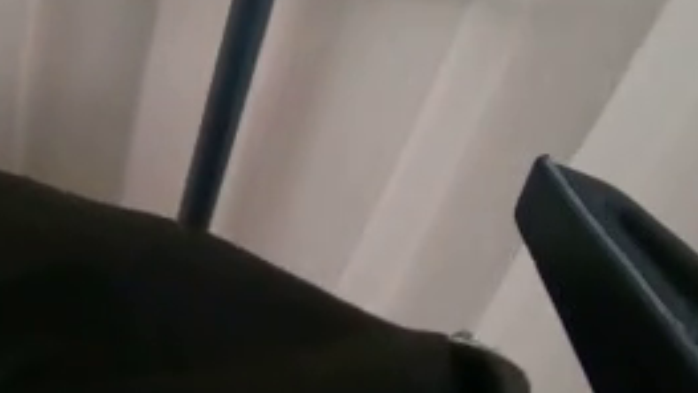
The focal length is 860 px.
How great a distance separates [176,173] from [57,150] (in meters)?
0.13

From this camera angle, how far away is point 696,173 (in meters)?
0.84

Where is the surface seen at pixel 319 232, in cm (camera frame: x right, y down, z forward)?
(-3.1, 3.4, 84.7)

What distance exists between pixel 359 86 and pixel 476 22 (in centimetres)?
10.4

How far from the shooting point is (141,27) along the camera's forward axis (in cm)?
66.9

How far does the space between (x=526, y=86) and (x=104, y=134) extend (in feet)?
1.18

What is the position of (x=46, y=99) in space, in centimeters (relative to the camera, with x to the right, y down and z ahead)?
(-27.5, -9.0, 75.1)

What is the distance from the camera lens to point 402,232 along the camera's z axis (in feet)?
2.81

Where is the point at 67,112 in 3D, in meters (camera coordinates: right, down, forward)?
(-0.252, -0.077, 0.744)

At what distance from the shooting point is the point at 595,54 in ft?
2.48

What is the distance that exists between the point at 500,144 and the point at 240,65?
41.5 centimetres

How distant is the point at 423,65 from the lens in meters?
0.74

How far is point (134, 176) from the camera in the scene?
0.74 meters

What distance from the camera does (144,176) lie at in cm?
74.5

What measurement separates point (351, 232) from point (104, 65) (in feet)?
0.95

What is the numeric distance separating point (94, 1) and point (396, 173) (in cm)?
31.1

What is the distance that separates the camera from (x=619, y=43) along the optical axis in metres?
0.75

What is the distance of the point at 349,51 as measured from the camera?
0.73m
